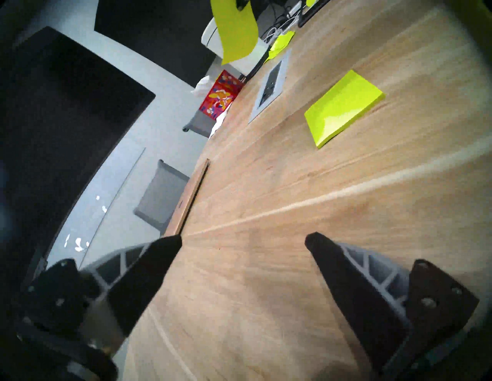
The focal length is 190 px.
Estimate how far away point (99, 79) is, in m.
0.31
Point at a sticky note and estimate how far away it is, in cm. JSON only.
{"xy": [352, 95], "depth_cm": 17.4}
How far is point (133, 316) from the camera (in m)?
0.07
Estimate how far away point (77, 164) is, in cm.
24.3
